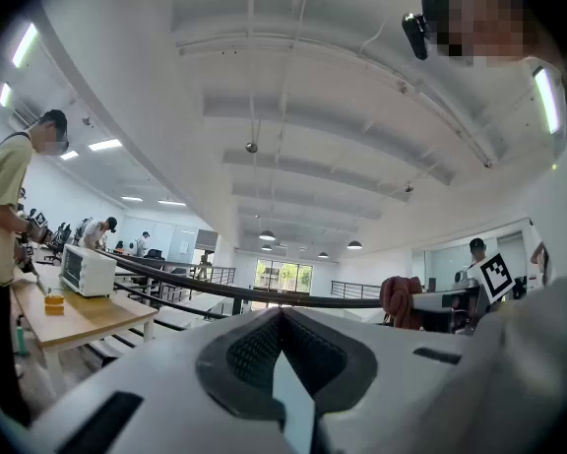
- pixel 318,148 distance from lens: 3.00 m
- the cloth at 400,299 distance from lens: 0.17 m
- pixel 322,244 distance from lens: 6.72 m
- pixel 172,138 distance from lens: 1.68 m
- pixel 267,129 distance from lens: 2.64 m
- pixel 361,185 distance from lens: 3.73 m
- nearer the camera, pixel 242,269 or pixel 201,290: Pixel 201,290
